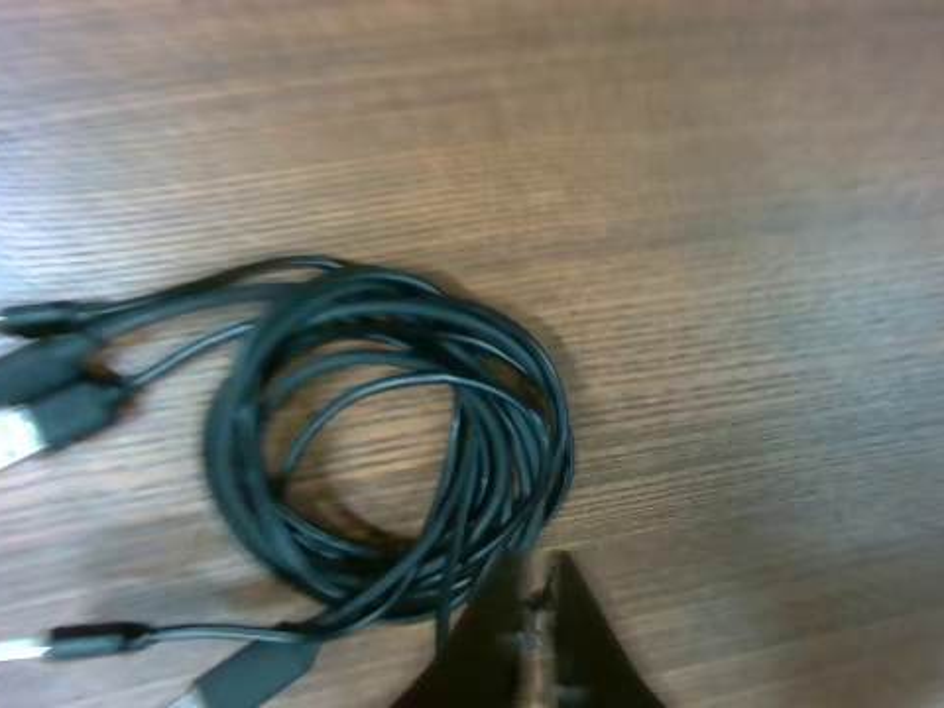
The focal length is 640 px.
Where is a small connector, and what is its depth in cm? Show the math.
Position in the image: (34, 429)
Opposite edges: (36, 401), (54, 449)
Size in pixels = sqrt((54 - 36)^2 + (449 - 401)^2) = 51 px
True size ≈ 1.3 cm
Depth = focal length * true size / size in pixels = 640 * 1.3 / 51 = 16.3 cm
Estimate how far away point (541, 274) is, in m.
0.184
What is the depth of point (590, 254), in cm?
18.6
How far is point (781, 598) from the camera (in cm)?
20.7
